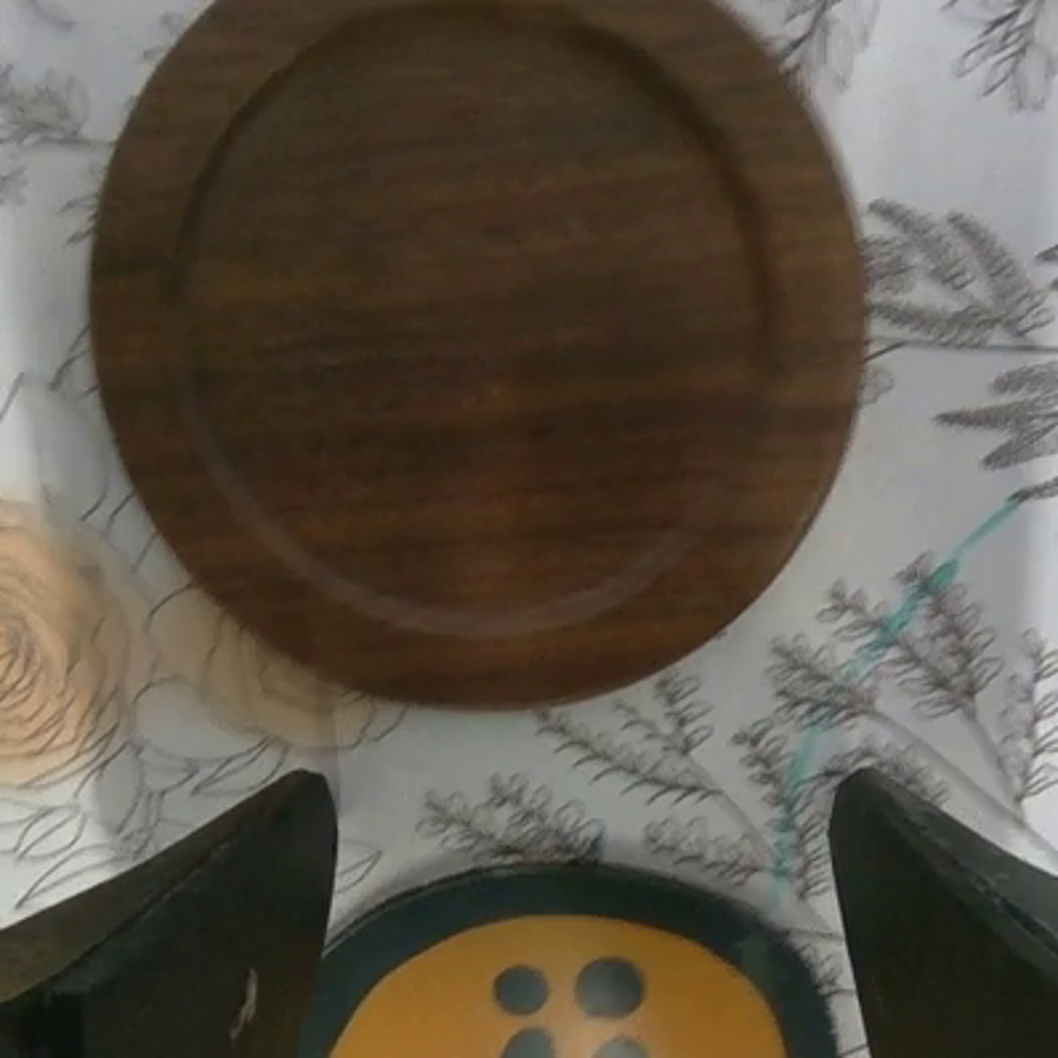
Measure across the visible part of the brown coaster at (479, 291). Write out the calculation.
Actual size ≈ 8.8 cm
Edges: (97, 353), (859, 353)
Size in pixels = 859 - 97 = 762 px
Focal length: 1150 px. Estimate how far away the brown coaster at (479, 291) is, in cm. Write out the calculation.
Distance = focal length · actual size / size in pixels = 1150 · 8.8 / 762 = 13.3 cm
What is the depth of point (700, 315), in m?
0.133
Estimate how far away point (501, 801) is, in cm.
15.2
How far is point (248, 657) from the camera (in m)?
0.147
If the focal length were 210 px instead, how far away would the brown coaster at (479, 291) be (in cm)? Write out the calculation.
Distance = focal length · actual size / size in pixels = 210 · 8.8 / 762 = 2.4 cm
